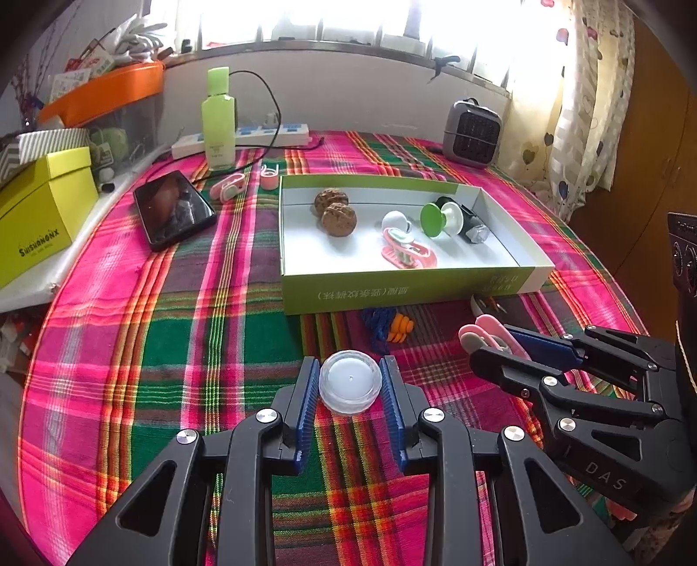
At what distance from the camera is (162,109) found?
1.318 feet

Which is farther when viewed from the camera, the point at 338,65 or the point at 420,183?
the point at 338,65

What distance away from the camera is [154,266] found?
7.48 inches

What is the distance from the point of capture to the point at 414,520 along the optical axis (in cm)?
9.8

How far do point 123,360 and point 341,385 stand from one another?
0.504ft

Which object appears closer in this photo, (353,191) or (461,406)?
(461,406)

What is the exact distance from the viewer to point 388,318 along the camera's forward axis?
6.38 inches

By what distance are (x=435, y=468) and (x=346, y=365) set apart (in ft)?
0.203

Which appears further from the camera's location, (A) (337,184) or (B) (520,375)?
(A) (337,184)

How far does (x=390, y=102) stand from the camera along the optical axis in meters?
0.541

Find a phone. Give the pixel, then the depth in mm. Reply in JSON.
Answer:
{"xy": [172, 209], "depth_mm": 231}

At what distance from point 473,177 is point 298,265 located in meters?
0.395

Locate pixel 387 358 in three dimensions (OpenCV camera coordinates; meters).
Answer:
(0.017, 0.027, 0.114)

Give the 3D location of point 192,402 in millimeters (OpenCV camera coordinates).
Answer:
(-90, 61, 127)

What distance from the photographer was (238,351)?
0.504 feet

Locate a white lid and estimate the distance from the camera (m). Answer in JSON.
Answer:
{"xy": [351, 382], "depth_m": 0.111}

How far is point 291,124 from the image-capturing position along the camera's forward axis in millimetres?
430

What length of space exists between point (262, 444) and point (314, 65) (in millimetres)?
685

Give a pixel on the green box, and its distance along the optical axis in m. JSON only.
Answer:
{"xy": [410, 292], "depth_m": 0.178}

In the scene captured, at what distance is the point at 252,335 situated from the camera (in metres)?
0.162
